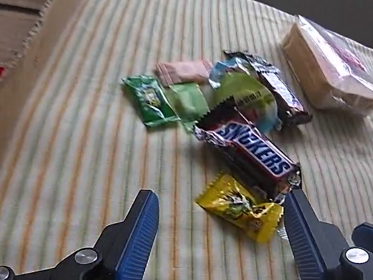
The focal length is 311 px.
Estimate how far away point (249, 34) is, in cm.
32.1
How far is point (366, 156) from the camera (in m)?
0.269
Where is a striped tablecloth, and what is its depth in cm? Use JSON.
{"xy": [67, 135], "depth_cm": 16.4}
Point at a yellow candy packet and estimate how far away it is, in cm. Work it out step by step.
Location: (240, 208)
Endpoints: (206, 185), (278, 228)
Apparent span = √((278 − 206)² + (228 − 185)²) = 84 px
True span ≈ 4.9 cm
Distance from the camera = focal length × true span ÷ apparent span = 311 × 4.9 ÷ 84 = 18.1 cm
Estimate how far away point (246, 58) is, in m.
0.261
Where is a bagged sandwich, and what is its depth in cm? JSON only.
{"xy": [333, 70], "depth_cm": 27.2}
